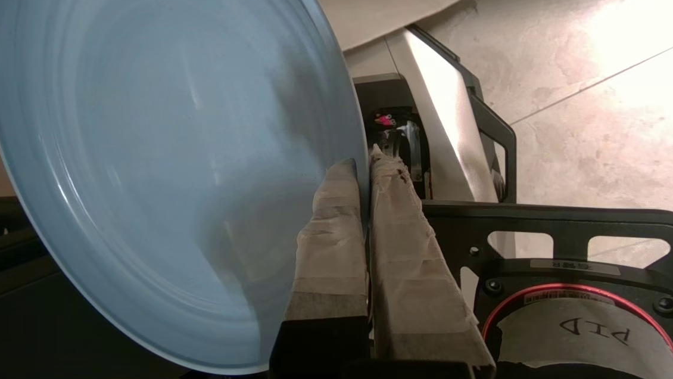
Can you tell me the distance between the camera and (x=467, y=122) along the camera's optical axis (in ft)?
2.04

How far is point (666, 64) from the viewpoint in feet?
2.19

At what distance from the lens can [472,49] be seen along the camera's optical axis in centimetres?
79.3

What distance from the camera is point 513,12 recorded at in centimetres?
73.9

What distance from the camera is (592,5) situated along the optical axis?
68.1 centimetres

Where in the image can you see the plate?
[156,168]

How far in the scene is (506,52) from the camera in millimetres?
767

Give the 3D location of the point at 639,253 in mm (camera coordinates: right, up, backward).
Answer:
(615, -130, -775)

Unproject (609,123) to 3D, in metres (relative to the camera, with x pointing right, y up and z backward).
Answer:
(0.522, 0.127, -0.729)

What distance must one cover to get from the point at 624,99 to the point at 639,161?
122 mm

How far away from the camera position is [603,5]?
26.60 inches

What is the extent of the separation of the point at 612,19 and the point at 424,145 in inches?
16.16

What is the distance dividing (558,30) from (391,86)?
0.36m

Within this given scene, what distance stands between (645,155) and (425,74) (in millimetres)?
471

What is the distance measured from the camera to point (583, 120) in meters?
0.75

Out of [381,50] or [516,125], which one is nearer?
[381,50]
